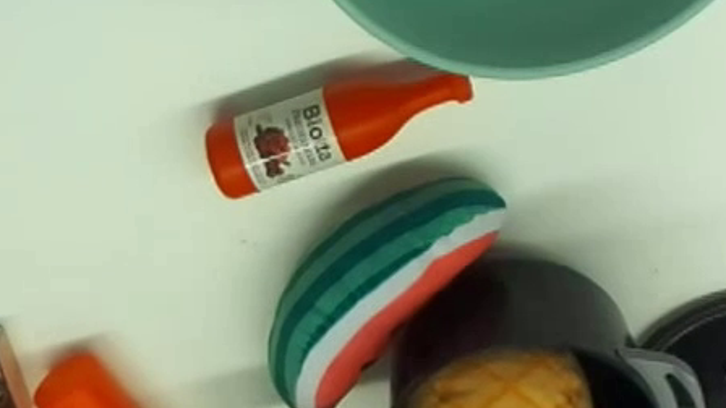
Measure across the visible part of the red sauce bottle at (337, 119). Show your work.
True size ≈ 3.3 cm
Endpoints: (324, 82), (351, 160)
Size in the image = √((351 - 324)² + (160 - 82)²) = 83 px
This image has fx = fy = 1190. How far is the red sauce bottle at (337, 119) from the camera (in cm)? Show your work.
Distance = focal length · true size / size in the image = 1190 · 3.3 / 83 = 47.3 cm
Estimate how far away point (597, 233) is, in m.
0.531
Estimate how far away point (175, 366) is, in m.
0.572
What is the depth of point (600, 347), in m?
0.467
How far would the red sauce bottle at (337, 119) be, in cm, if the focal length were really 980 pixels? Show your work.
Distance = focal length · true size / size in the image = 980 · 3.3 / 83 = 39.0 cm
